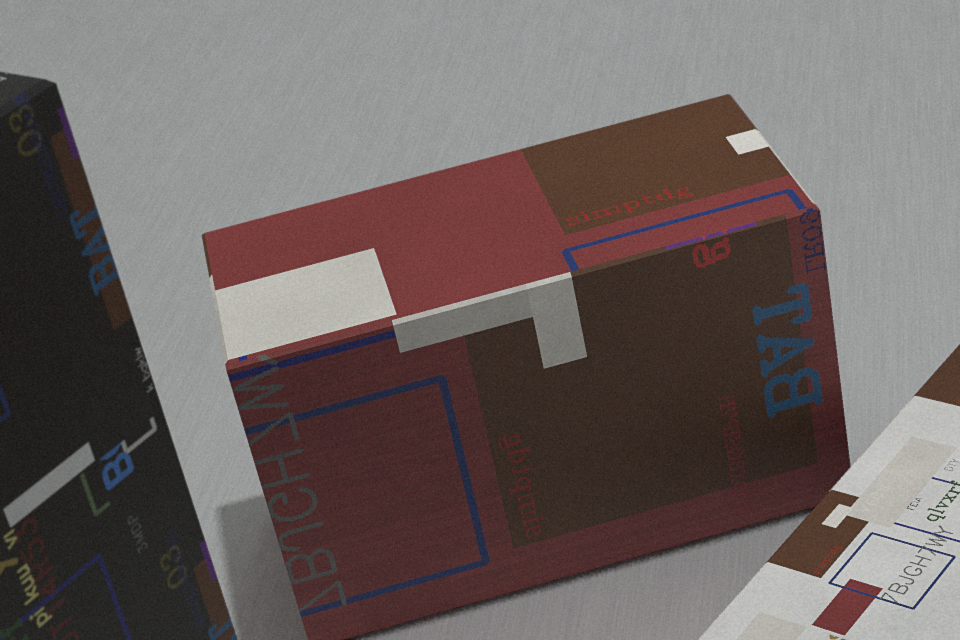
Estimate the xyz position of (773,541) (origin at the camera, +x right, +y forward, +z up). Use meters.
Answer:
(0.065, 0.455, -0.049)

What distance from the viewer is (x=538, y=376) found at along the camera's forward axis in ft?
1.412

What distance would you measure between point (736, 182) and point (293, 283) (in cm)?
9.6

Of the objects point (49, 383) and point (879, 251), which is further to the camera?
point (879, 251)

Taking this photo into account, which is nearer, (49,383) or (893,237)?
(49,383)

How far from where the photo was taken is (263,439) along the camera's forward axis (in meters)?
0.425

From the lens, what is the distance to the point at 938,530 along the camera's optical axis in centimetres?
41.2

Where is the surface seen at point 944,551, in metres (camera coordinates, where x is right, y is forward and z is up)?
(0.091, 0.406, -0.045)

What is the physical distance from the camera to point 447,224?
44.8 centimetres

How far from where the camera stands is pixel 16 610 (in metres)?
0.243

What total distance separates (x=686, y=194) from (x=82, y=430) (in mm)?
217

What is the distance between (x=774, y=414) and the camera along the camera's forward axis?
1.467ft

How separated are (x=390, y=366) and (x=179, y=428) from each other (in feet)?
0.441

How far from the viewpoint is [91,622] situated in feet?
0.830

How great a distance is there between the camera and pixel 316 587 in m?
0.445

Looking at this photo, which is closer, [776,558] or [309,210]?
[776,558]
